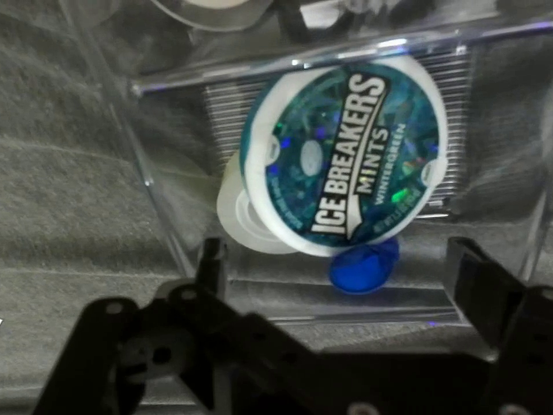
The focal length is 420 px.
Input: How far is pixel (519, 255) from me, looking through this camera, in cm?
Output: I'd estimate 22.6 centimetres.
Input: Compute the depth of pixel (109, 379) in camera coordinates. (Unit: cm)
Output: Estimated at 8.3 centimetres.
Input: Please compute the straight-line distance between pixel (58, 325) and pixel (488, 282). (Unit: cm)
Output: I'd say 28.6 centimetres.
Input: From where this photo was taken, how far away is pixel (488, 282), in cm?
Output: About 13.6 centimetres from the camera.
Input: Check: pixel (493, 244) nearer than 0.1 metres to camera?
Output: No.
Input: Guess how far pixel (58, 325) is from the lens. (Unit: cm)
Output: The camera is 30.2 centimetres from pixel (58, 325).
